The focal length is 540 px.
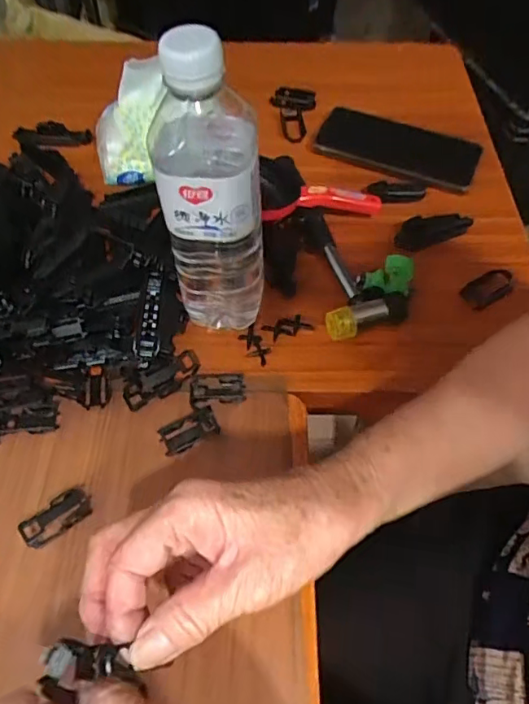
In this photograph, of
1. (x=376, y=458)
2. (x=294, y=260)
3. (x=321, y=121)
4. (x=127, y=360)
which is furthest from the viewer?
(x=321, y=121)

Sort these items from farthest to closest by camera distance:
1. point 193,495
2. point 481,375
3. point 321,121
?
point 321,121, point 481,375, point 193,495

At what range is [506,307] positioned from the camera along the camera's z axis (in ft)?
1.45

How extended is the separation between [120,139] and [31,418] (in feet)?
0.90

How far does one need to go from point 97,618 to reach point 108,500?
121 millimetres

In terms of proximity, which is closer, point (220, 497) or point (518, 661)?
point (220, 497)

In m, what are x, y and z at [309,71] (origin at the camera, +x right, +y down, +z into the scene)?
(0.054, -0.335, 0.637)

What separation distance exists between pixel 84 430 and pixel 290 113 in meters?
0.40

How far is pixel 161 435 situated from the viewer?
371 millimetres

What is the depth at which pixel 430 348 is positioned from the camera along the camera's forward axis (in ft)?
1.39

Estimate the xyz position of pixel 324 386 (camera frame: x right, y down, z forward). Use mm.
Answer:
(45, 26, 404)

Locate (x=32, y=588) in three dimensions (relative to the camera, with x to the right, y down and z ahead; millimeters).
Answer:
(-139, 142, 321)

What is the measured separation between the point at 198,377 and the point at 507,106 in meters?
1.08

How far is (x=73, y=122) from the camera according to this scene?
634mm

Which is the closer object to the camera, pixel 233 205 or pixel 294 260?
pixel 233 205

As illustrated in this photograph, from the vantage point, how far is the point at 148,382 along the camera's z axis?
0.39m

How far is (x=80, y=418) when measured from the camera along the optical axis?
1.245ft

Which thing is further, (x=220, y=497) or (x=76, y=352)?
(x=76, y=352)

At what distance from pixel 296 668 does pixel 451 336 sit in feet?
0.87

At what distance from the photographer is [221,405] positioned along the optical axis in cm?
38.6

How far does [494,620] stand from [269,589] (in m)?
0.23

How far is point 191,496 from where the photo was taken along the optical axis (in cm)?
23.5

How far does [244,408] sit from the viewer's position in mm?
387
